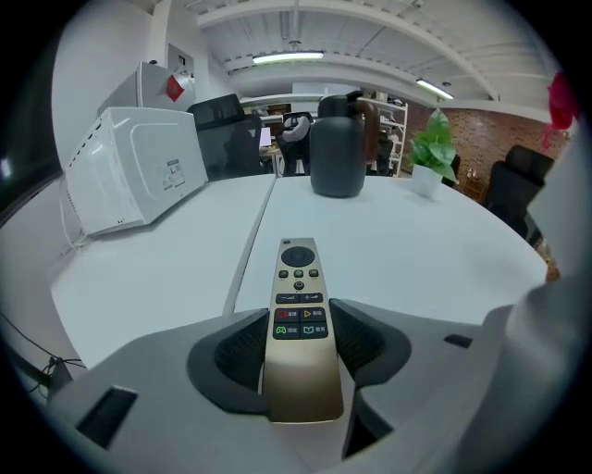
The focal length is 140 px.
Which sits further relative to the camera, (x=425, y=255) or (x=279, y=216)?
(x=279, y=216)

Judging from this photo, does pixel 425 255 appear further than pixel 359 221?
No

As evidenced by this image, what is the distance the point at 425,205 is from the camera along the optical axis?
27.6cm

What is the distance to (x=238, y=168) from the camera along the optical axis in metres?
0.74

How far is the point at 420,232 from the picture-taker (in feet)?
0.62

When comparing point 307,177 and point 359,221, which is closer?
point 359,221

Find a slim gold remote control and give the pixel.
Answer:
(298, 324)

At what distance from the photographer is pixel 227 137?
2.205 ft

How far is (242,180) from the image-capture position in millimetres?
450

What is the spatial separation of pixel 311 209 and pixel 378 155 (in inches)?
91.40

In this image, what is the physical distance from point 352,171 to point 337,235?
167mm

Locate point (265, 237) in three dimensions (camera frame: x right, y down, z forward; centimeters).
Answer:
(-4.7, 0.3, 19.5)

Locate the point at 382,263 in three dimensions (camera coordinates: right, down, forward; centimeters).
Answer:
(9.8, 3.3, 14.7)

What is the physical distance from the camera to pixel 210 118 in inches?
23.64

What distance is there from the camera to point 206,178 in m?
0.43

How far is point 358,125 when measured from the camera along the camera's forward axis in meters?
0.22

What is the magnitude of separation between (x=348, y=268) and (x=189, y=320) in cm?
16.6

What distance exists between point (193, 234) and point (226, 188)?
0.25 meters
